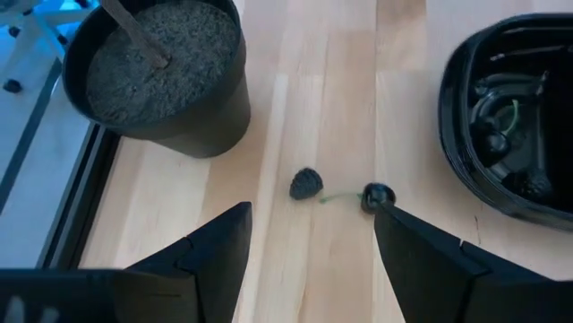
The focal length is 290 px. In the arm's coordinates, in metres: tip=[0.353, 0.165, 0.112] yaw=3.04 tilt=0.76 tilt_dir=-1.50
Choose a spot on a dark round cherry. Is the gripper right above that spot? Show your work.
Dark round cherry: pixel (379, 196)
Going straight down, the gripper lands at: (328, 250)
Gap right in the image ≈ 0.038 m
Gap up in the image ≈ 0.034 m
Image right, in the arm's axes = (cos(yaw), sin(yaw)) = (cos(3.04), sin(3.04)) = (-0.995, 0.101)
Image up, in the arm's axes = (-sin(yaw), cos(yaw)) = (-0.101, -0.995)
Move = gap right × image right + gap up × image up = 0.038 × (-0.995, 0.101) + 0.034 × (-0.101, -0.995) = (-0.041, -0.030) m
Target = tip + move = (0.353, 0.165) + (-0.041, -0.030) = (0.312, 0.135) m
Length of the move = √((-0.041)² + (-0.030)²) = 0.051 m
Lined up (within 0.02 m)? 0.051 ≥ 0.02, so no
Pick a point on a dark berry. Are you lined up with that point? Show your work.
Dark berry: pixel (307, 187)
Going straight down, the gripper lands at: (328, 250)
Gap right in the image ≈ -0.014 m
Gap up in the image ≈ 0.045 m
Image right, in the arm's axes = (cos(yaw), sin(yaw)) = (cos(3.04), sin(3.04)) = (-0.995, 0.101)
Image up, in the arm's axes = (-sin(yaw), cos(yaw)) = (-0.101, -0.995)
Move = gap right × image right + gap up × image up = -0.014 × (-0.995, 0.101) + 0.045 × (-0.101, -0.995) = (0.009, -0.046) m
Target = tip + move = (0.353, 0.165) + (0.009, -0.046) = (0.362, 0.119) m
Length of the move = √(0.009² + (-0.046)²) = 0.047 m
Lined up (within 0.02 m)? 0.047 ≥ 0.02, so no
